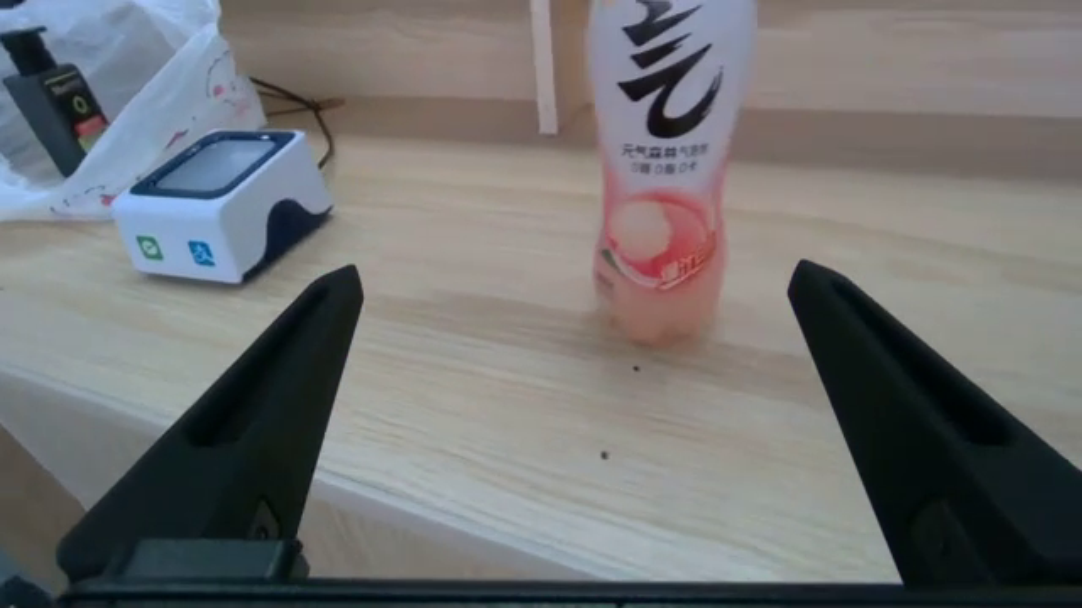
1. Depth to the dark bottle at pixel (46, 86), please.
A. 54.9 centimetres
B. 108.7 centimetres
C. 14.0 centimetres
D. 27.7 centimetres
A
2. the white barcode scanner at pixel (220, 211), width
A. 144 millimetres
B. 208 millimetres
A
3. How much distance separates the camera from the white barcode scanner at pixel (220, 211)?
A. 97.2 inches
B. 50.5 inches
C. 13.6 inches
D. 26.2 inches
C
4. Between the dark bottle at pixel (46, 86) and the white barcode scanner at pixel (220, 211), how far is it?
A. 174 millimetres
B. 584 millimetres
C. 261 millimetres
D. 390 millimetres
D
